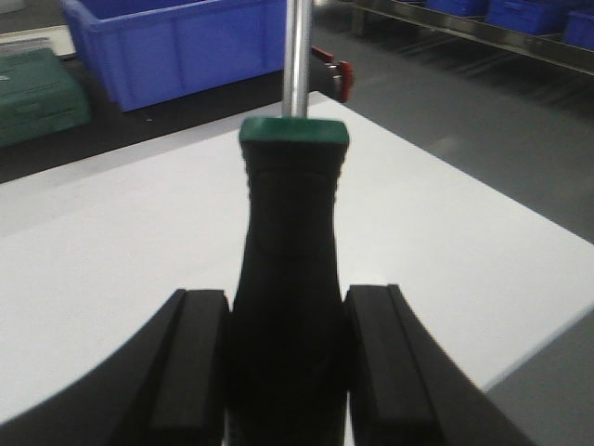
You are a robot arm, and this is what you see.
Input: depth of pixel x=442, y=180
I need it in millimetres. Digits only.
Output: 745
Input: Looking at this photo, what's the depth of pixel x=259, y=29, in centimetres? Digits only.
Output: 94.8
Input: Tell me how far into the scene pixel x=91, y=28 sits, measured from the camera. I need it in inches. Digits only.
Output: 30.3
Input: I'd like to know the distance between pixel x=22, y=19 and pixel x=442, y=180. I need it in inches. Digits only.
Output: 55.0
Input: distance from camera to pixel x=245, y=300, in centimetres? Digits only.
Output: 9.9
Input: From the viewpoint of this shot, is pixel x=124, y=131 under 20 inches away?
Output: No.
